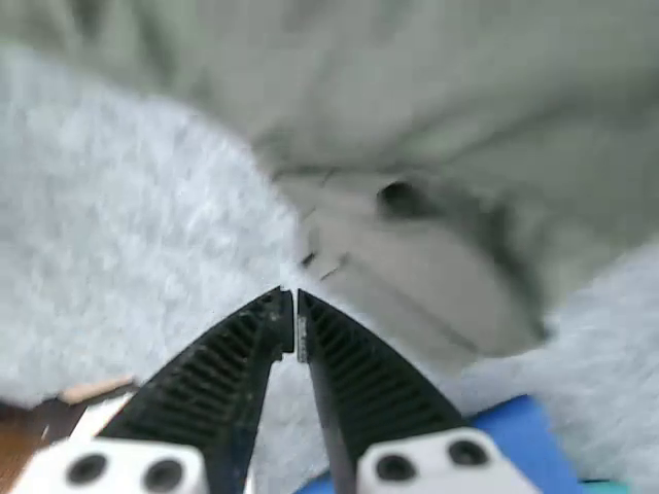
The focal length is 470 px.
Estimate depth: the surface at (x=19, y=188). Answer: approximately 190 millimeters
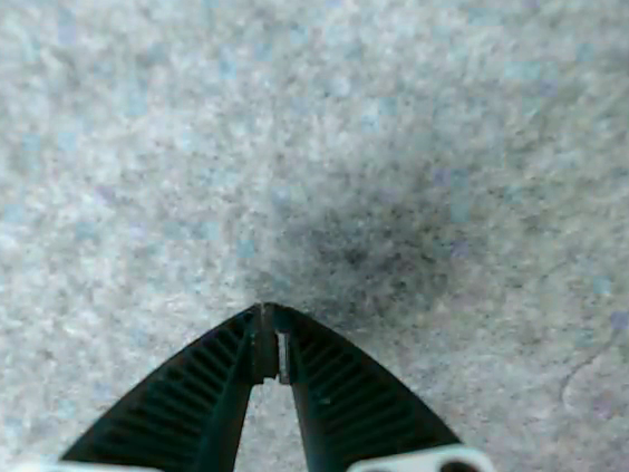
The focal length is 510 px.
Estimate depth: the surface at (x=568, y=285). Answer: approximately 114 millimeters
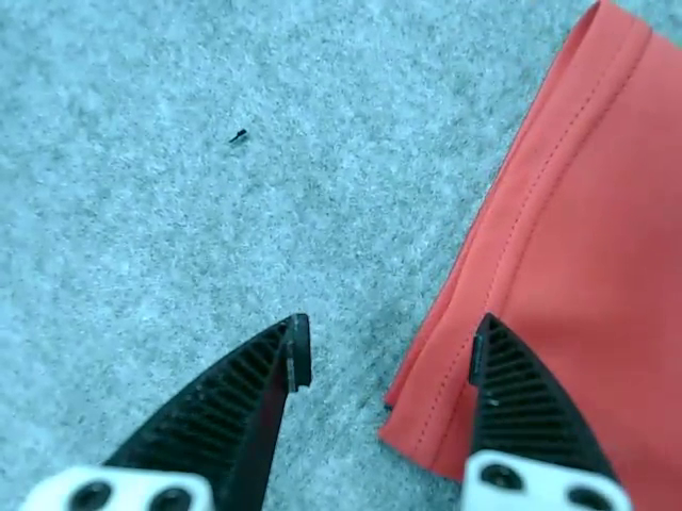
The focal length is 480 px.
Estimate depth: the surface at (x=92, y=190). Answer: approximately 174 millimeters
